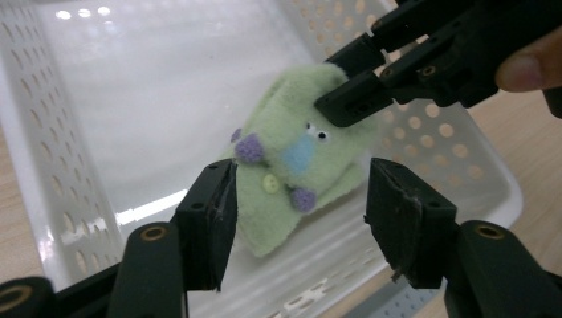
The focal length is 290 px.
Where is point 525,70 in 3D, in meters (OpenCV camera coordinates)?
(0.091, -0.033, 0.106)

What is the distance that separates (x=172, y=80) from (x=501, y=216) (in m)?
0.22

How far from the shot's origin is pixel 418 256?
0.07m

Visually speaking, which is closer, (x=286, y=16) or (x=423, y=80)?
(x=423, y=80)

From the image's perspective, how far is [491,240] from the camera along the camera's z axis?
63 millimetres

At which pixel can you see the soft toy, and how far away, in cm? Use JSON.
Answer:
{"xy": [296, 164], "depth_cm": 16.5}

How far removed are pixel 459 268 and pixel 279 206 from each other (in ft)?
0.35

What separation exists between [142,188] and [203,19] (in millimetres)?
153

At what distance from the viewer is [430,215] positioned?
68 millimetres

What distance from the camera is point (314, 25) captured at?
251mm

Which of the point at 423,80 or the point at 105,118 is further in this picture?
the point at 105,118

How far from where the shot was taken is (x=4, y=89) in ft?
0.35

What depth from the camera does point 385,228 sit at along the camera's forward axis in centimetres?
8.7

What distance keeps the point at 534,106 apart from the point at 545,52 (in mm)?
300

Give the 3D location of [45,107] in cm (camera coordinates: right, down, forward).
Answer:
(-11.5, -2.5, 13.9)

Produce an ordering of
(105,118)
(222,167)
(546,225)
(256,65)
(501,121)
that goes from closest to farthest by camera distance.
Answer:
(222,167) < (105,118) < (256,65) < (546,225) < (501,121)

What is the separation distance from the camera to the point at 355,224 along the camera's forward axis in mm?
213

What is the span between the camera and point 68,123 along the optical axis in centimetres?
16.6
